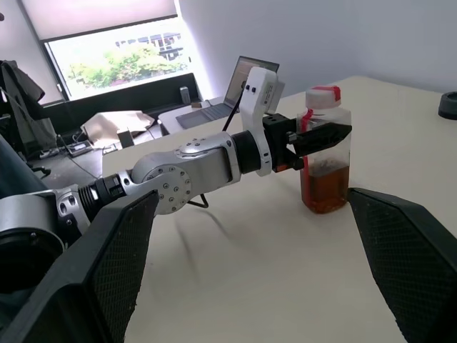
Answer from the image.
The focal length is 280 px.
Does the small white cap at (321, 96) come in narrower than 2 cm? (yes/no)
no
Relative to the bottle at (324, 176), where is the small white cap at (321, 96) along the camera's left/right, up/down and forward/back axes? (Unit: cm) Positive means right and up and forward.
[-1.6, +9.1, -3.6]
